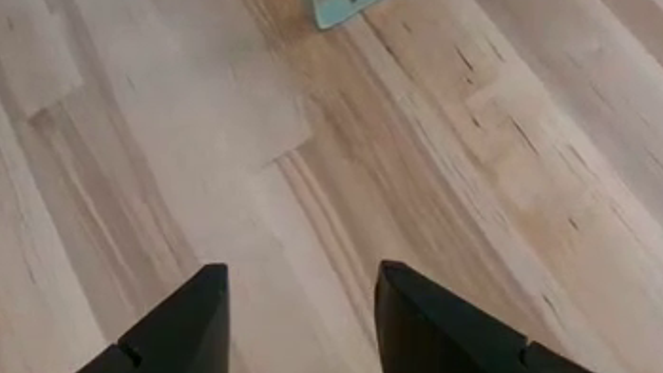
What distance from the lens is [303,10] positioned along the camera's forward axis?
0.988 ft

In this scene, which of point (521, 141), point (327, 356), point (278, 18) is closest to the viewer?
point (327, 356)

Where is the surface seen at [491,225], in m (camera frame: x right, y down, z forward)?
(0.065, 0.016, 0.267)

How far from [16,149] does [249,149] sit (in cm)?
12.0

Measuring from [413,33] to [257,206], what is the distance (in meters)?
0.11

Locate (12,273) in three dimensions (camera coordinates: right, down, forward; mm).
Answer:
(-151, 41, 273)

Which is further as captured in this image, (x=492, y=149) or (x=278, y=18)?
(x=278, y=18)

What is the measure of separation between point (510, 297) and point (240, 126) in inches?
5.43

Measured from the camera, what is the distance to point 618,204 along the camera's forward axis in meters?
0.27

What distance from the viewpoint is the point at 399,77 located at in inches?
11.33

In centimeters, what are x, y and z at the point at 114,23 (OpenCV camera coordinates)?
(-11.2, -8.5, 30.6)

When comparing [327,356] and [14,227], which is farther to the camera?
[14,227]

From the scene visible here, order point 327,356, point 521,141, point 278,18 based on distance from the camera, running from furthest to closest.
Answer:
1. point 278,18
2. point 521,141
3. point 327,356

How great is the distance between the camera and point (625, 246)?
0.860 ft

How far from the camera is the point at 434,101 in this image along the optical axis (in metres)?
0.28

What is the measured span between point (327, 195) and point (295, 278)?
0.04 metres

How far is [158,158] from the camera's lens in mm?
284

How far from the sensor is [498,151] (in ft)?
0.90

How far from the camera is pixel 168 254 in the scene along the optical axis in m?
0.27

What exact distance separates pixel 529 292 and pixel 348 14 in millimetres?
148

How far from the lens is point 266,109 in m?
0.29

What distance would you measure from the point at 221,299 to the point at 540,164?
21.4cm

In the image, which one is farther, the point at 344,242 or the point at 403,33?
the point at 403,33
